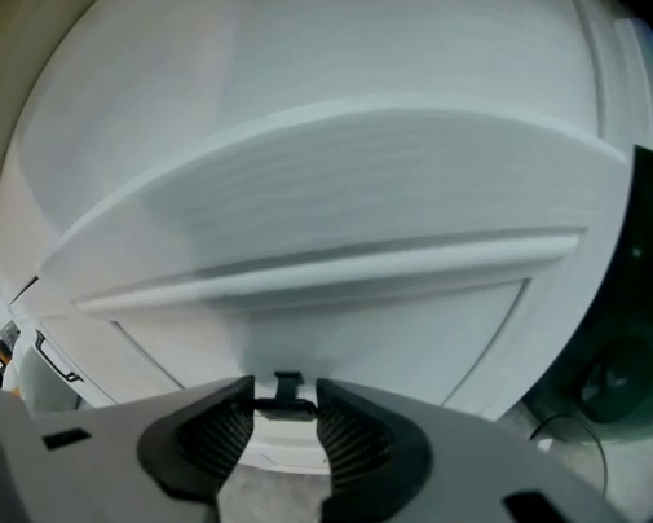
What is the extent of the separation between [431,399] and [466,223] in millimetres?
140

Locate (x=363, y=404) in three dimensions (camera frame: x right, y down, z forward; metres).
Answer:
(0.018, 0.059, 0.069)

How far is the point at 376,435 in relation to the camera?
54 mm

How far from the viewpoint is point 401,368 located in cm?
9.3

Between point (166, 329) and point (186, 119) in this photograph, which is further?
point (166, 329)

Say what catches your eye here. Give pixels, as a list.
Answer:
- dark bin [649,344]

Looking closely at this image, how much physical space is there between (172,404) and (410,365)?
0.114 meters

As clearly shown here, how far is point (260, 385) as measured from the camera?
0.319ft

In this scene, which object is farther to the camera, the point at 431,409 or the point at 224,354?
the point at 224,354

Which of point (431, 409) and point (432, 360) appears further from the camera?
point (432, 360)

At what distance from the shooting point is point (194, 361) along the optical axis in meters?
0.086

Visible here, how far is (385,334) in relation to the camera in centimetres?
8.1

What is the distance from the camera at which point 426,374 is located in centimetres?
9.7

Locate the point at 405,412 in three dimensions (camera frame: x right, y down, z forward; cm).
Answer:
(3.3, 5.7, 6.2)

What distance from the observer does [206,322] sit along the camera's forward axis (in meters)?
0.074

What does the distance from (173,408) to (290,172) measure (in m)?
0.093

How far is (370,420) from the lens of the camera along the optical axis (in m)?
0.059
